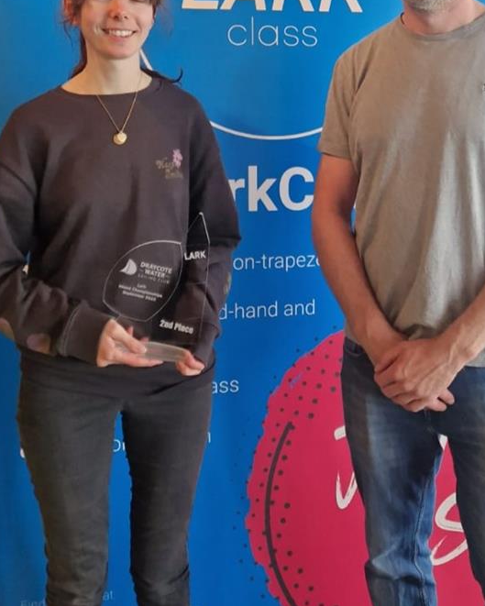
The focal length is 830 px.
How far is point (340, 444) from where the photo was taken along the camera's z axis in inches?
82.0

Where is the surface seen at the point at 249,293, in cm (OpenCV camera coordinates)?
(2, -2, 198)

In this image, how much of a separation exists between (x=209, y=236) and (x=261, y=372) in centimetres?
50

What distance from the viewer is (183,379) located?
62.8 inches

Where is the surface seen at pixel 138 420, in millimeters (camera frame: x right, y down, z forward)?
(-194, 220, 1593)

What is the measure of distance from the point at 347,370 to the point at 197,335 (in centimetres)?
33

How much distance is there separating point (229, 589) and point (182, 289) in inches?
35.2

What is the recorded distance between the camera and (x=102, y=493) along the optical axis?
1.62m

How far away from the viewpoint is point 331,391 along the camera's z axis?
2.06m

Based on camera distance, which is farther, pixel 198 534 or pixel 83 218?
pixel 198 534

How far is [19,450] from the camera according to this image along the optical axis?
195cm

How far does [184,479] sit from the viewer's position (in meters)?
1.63

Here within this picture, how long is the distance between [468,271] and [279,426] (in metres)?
0.73

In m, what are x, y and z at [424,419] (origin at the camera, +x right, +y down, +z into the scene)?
(0.35, 0.22, 1.59)

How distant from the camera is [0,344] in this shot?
6.30 ft

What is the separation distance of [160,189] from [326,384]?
29.8 inches

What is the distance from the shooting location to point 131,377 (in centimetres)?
156

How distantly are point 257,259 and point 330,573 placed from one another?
32.4 inches

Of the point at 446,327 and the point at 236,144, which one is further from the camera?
the point at 236,144

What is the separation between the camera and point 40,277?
156 centimetres

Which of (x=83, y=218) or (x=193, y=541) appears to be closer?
(x=83, y=218)
